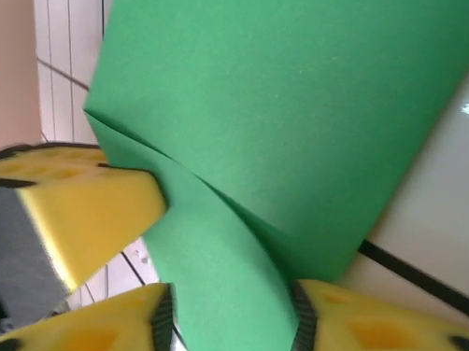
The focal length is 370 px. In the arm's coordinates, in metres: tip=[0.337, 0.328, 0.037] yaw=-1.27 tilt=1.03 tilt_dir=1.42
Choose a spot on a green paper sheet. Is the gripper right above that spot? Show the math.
Green paper sheet: pixel (236, 316)
Where the gripper would land: (288, 283)
Error right in the picture ≈ -0.022 m
Error up in the picture ≈ -0.018 m
Picture right, in the arm's axes = (cos(yaw), sin(yaw)) = (cos(-1.27), sin(-1.27)) = (0.296, -0.955)
Picture up, in the arm's axes = (-sin(yaw), cos(yaw)) = (0.955, 0.296)
Move = error right × picture right + error up × picture up = -0.022 × (0.296, -0.955) + (-0.018) × (0.955, 0.296) = (-0.024, 0.016) m
Target = tip + move = (0.337, 0.328) + (-0.024, 0.016) = (0.313, 0.344) m
Length of the move = √((-0.024)² + 0.016²) = 0.029 m
Lined up (within 0.02 m)? 0.029 ≥ 0.02, so no
